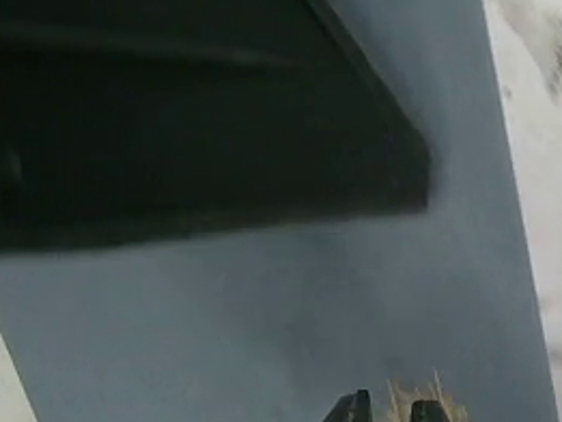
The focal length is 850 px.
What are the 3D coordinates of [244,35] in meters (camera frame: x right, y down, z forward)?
(-0.005, -0.024, 0.123)

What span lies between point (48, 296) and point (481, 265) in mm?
89

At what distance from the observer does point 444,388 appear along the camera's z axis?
0.16m

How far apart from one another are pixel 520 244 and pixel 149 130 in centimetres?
7.4

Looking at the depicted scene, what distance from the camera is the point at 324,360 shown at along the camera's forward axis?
0.17 metres

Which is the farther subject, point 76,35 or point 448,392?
point 448,392

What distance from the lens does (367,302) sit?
0.16m

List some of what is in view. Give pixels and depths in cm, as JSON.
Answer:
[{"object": "envelope", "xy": [248, 345], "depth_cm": 17.3}]

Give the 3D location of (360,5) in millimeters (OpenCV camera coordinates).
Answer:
(14, -35, 150)

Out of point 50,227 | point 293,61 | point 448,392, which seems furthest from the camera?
point 448,392

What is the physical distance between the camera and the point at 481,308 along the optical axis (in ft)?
0.52

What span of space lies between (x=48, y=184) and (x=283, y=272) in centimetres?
6.8

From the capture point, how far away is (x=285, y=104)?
0.13 meters

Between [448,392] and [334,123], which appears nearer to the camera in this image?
[334,123]

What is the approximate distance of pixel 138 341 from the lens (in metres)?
0.18

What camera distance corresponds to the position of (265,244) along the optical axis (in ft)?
0.55

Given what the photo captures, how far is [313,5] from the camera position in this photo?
12.8cm
